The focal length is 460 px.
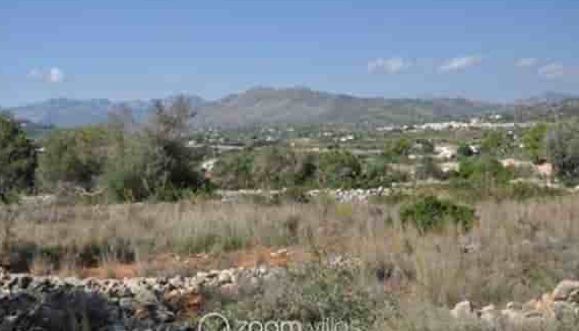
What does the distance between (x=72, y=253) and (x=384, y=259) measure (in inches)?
194

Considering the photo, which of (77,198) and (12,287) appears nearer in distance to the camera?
(12,287)

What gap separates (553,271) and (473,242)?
4.89 feet

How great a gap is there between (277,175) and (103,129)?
1211 centimetres

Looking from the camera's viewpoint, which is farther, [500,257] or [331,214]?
[331,214]

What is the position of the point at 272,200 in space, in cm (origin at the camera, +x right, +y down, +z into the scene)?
(-47, 97, 1291)

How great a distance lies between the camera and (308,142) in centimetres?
7590

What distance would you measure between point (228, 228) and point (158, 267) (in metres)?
2.06

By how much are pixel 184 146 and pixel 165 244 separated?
34.2ft

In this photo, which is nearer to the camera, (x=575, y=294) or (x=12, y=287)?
(x=575, y=294)

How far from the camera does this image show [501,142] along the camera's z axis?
5526 centimetres

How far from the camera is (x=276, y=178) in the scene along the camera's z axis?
30.0m

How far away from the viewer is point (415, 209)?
8.93 m

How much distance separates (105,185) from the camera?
17934mm

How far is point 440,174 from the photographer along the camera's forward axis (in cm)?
3289

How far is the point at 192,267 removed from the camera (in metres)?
6.88

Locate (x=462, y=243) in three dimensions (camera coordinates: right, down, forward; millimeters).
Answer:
(2544, 1141, 6917)

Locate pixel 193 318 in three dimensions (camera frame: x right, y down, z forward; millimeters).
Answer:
(-967, 1537, 4684)

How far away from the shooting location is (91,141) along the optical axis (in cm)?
3118

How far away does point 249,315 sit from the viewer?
3.73 meters

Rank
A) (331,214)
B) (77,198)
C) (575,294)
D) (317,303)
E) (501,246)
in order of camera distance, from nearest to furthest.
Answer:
1. (317,303)
2. (575,294)
3. (501,246)
4. (331,214)
5. (77,198)

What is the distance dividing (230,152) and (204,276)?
39495 millimetres

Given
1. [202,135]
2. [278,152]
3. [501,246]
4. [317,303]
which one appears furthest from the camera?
[278,152]
